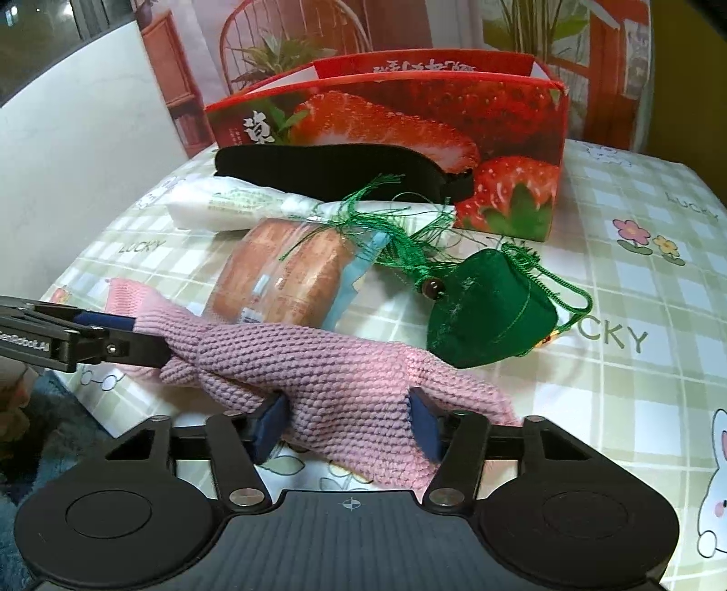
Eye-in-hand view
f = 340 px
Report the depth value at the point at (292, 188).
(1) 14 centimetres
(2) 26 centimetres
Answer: 2
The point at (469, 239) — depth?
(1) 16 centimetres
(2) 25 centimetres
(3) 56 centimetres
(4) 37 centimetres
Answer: 2
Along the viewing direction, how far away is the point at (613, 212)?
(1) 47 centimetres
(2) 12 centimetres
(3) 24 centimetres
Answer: 3
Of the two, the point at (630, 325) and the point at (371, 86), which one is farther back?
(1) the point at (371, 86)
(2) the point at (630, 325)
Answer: 1
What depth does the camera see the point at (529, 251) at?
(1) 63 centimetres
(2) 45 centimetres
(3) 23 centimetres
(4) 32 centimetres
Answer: 3
